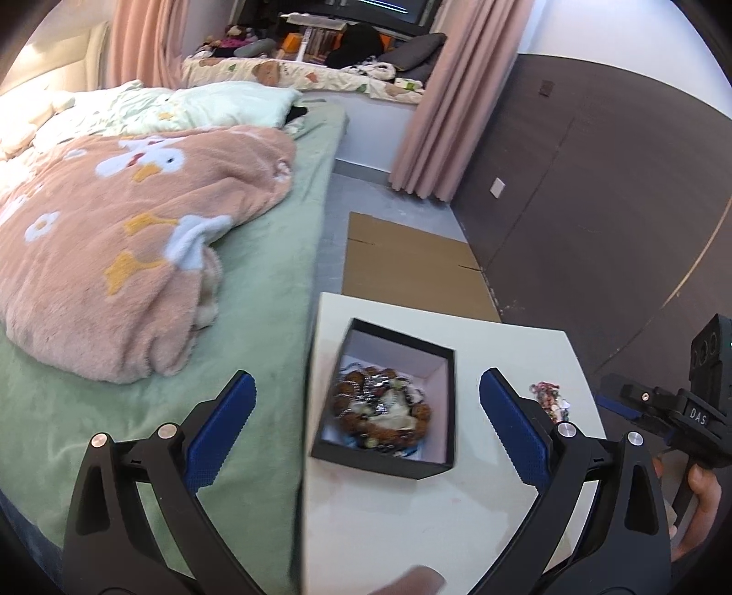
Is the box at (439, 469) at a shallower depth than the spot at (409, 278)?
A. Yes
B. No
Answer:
A
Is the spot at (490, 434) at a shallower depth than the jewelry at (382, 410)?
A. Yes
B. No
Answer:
B
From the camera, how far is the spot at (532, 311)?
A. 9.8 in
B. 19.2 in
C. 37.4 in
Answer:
C
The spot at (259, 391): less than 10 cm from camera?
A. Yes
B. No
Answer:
B
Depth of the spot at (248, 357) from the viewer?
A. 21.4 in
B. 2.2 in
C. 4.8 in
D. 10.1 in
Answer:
D
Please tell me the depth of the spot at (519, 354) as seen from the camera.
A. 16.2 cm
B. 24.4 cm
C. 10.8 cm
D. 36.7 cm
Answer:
D
